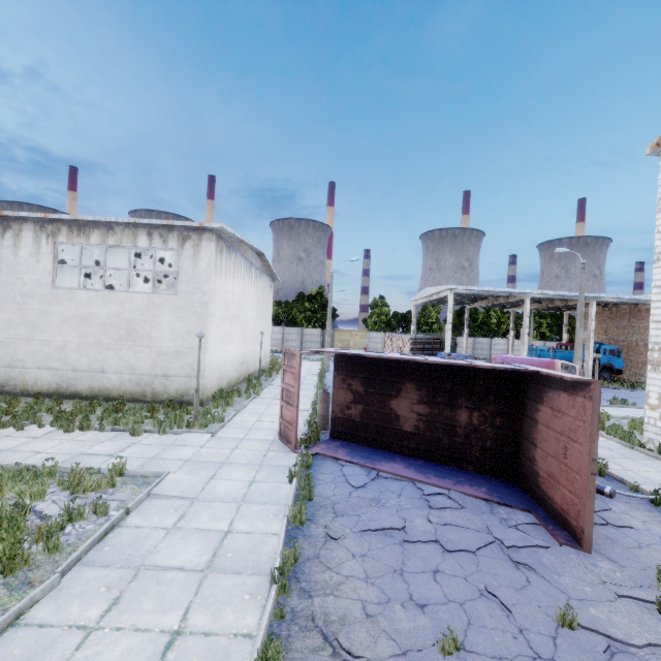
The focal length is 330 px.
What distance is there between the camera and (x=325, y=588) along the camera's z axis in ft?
15.9

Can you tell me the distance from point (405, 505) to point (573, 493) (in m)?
3.22

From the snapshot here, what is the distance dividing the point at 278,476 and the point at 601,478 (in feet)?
29.6

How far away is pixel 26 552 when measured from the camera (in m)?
4.89

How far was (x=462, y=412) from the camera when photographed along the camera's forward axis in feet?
29.9

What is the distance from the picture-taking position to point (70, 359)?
14.8 metres

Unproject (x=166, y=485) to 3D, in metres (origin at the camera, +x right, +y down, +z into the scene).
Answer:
(-3.67, 3.48, 7.40)

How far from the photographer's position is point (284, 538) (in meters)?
5.83

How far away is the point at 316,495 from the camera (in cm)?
752

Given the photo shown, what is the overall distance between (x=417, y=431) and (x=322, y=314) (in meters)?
43.4

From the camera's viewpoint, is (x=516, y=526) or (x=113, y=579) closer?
(x=113, y=579)

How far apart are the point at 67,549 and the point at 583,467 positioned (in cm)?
892

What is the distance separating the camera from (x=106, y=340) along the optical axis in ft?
48.5

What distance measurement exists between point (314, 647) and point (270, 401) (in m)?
13.0

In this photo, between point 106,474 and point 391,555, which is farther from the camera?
point 106,474

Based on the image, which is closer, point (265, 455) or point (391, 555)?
point (391, 555)

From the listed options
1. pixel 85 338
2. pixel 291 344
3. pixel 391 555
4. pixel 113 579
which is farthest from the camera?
pixel 291 344

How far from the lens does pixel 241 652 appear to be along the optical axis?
382 centimetres

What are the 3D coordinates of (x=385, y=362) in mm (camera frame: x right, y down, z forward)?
(1712, 976, 10242)

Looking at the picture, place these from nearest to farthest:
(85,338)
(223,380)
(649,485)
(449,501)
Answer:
1. (449,501)
2. (649,485)
3. (85,338)
4. (223,380)

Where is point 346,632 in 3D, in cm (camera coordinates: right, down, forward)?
(20, 371, 405)

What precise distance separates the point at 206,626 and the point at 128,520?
10.0 feet

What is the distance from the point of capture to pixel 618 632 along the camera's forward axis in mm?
4285
